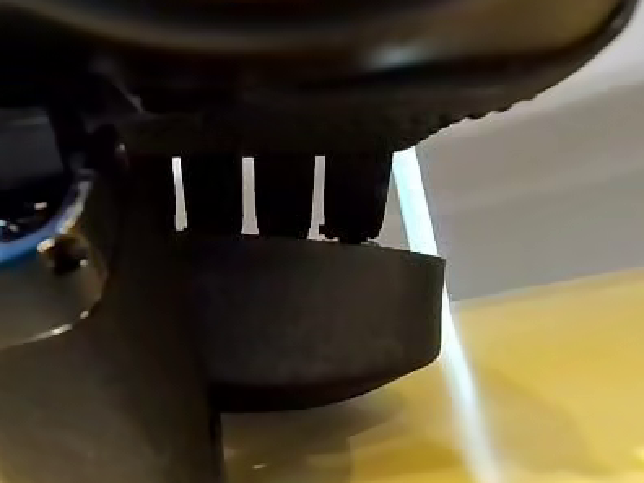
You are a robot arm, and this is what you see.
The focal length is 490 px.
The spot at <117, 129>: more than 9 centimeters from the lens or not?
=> no
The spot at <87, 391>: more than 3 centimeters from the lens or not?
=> yes
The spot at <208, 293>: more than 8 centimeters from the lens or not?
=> yes
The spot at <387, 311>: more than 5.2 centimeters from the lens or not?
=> yes
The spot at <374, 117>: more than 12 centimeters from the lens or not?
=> no
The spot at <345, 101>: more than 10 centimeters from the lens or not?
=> no
